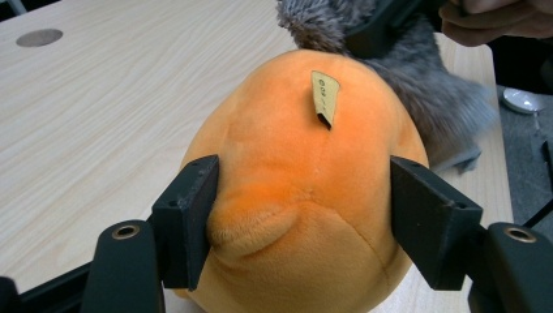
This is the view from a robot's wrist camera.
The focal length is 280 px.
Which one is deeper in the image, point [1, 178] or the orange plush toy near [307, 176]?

Point [1, 178].

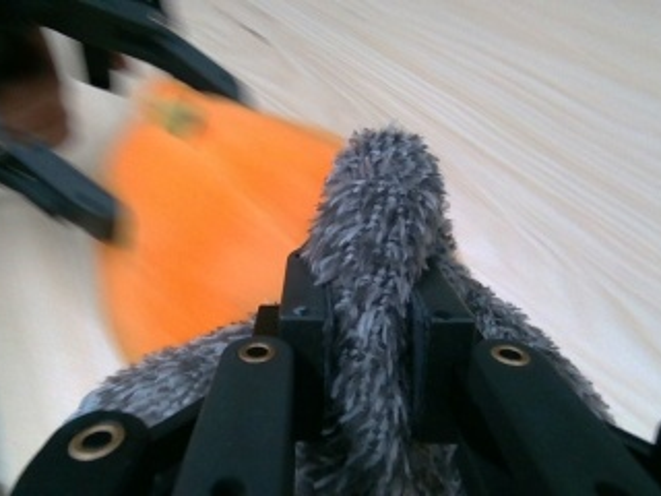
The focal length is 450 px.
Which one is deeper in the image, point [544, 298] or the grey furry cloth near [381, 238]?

Point [544, 298].

